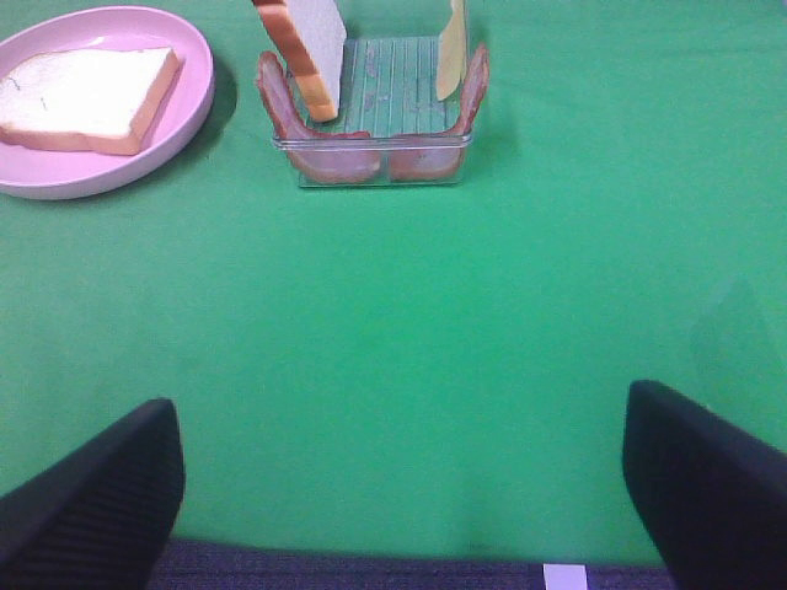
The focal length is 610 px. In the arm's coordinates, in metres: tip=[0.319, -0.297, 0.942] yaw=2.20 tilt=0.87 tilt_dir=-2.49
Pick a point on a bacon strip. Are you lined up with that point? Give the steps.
Bacon strip: at (340, 166)
Where the gripper would land if lowered straight down: (391, 542)
Gap right in the image ≈ -0.036 m
Gap up in the image ≈ 0.235 m
Image right, in the arm's axes = (cos(yaw), sin(yaw)) = (cos(2.20), sin(2.20)) = (-0.589, 0.808)
Image up, in the arm's axes = (-sin(yaw), cos(yaw)) = (-0.808, -0.589)
Move = gap right × image right + gap up × image up = -0.036 × (-0.589, 0.808) + 0.235 × (-0.808, -0.589) = (-0.169, -0.168) m
New position = tip + move = (0.319, -0.297) + (-0.169, -0.168) = (0.150, -0.465) m
Distance to move = √((-0.169)² + (-0.168)²) = 0.238 m
Lined up (within 0.02 m)? 0.238 ≥ 0.02, so no
